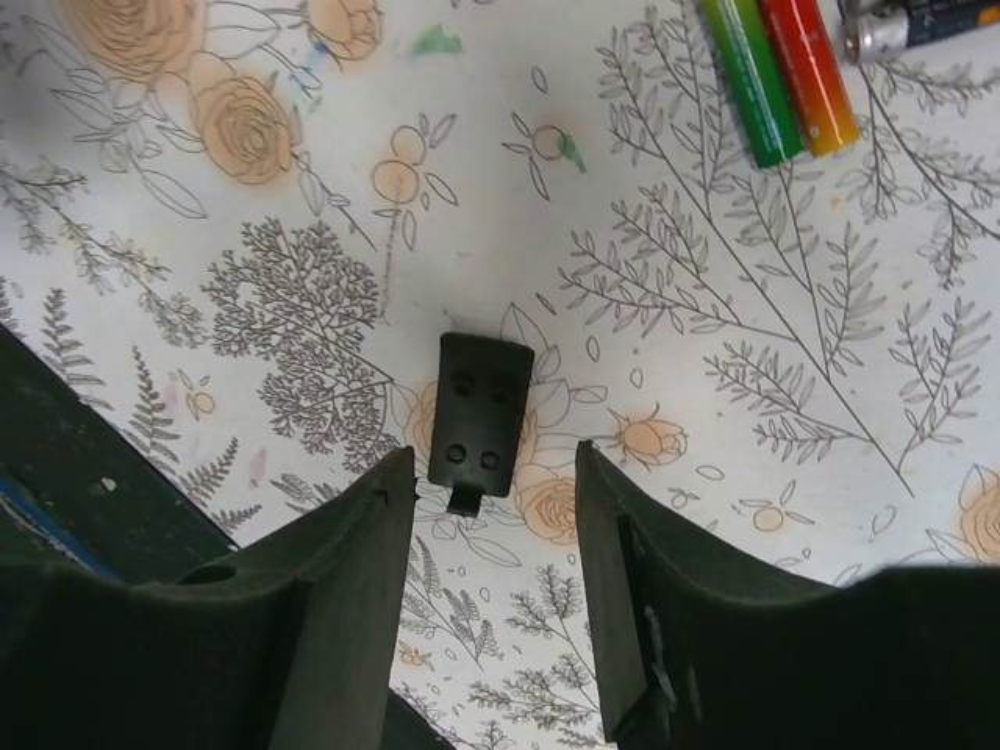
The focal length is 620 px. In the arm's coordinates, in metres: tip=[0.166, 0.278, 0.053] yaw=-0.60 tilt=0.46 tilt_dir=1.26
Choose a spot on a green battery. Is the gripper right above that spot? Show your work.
Green battery: at (752, 69)
Going straight down, the gripper lands at: (512, 400)
Error right in the picture ≈ 0.053 m
Error up in the picture ≈ 0.087 m
Picture right, in the arm's axes = (cos(yaw), sin(yaw)) = (cos(-0.60), sin(-0.60)) = (0.825, -0.565)
Picture up, in the arm's axes = (-sin(yaw), cos(yaw)) = (0.565, 0.825)
Move = error right × picture right + error up × picture up = 0.053 × (0.825, -0.565) + 0.087 × (0.565, 0.825) = (0.093, 0.042) m
New position = tip + move = (0.166, 0.278) + (0.093, 0.042) = (0.259, 0.320) m
Length of the move = √(0.093² + 0.042²) = 0.102 m
Lined up (within 0.02 m)? 0.102 ≥ 0.02, so no
